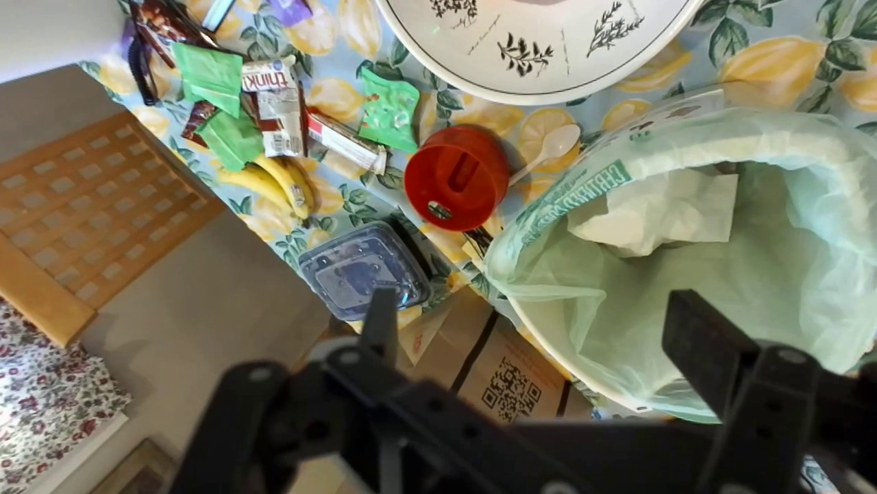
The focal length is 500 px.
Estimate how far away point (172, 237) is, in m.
1.320
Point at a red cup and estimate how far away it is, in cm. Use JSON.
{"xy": [458, 178], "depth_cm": 67.0}
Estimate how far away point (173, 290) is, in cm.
164.5
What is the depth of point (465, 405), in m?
0.093
